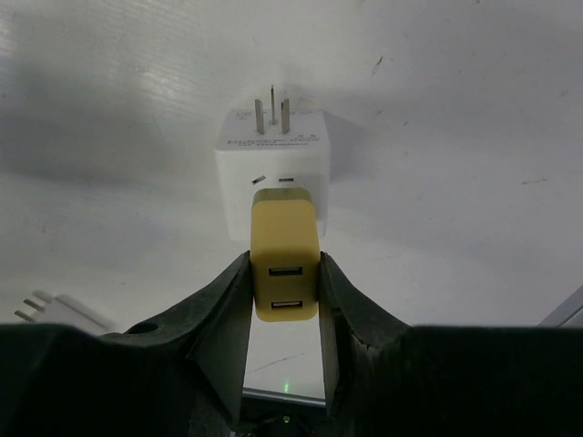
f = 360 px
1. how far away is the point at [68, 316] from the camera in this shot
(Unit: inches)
12.6 in
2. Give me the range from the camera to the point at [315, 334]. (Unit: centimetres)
3.3 cm
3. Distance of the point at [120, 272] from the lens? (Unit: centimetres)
30.0 cm
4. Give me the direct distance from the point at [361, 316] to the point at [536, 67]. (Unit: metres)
0.212 m
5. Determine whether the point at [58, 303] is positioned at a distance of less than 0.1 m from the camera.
no
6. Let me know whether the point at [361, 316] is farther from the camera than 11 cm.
no
